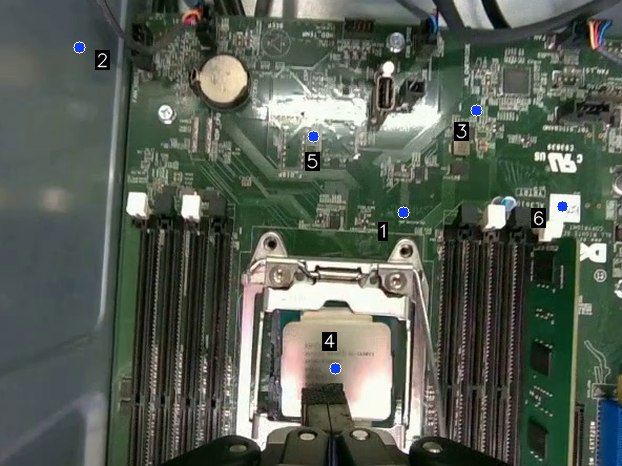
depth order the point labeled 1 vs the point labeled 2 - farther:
the point labeled 1
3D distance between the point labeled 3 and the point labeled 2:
15 centimeters
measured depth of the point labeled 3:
18 centimeters
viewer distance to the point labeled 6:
18 centimeters
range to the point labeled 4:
16 centimeters
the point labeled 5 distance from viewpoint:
17 centimeters
